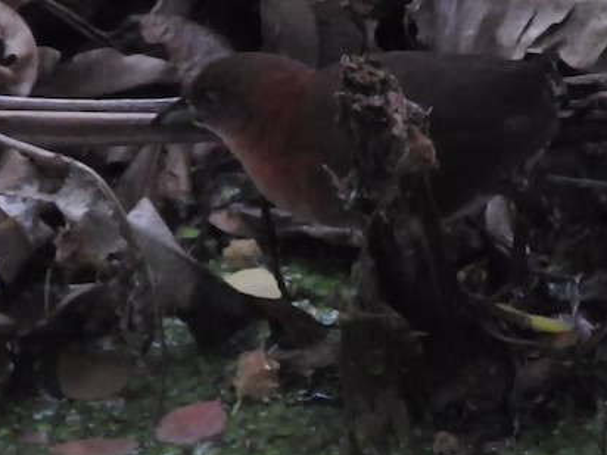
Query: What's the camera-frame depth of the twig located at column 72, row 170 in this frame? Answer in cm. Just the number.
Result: 100.3
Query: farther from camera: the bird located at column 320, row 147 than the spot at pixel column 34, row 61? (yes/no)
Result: No
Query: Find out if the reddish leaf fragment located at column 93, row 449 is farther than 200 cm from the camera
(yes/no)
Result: No
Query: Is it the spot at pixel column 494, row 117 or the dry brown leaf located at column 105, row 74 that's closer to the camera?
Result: spot at pixel column 494, row 117
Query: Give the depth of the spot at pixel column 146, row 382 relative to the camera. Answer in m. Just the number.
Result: 1.024
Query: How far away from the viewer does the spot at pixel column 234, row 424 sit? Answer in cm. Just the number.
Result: 98.0
